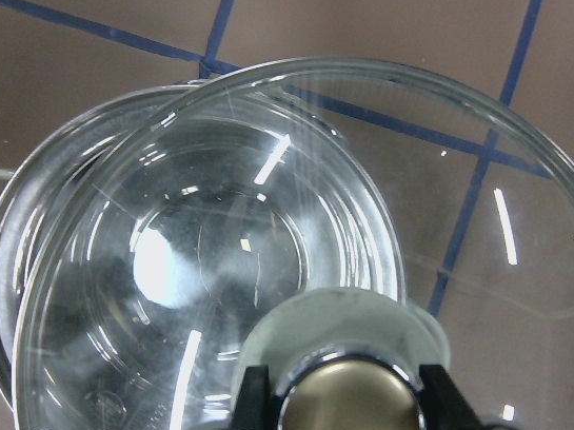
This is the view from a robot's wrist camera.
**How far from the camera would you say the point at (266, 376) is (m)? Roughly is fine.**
Approximately 0.15 m

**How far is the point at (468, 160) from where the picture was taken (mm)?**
Approximately 395 mm

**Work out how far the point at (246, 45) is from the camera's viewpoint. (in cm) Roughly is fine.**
Approximately 39 cm

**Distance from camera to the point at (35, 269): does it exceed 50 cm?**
Nope

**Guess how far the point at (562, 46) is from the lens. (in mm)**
Approximately 388 mm

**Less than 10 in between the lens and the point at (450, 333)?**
Nope

